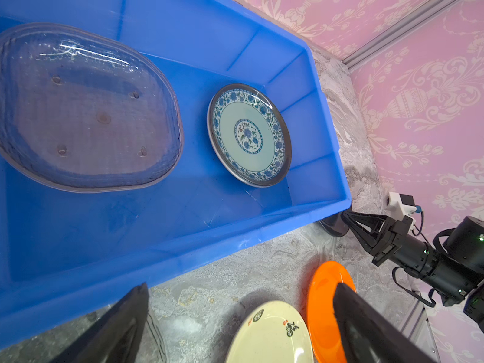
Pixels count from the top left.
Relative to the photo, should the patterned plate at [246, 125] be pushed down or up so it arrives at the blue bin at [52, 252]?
down
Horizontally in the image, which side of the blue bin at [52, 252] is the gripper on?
right
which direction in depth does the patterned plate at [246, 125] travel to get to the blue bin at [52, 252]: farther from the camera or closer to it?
closer
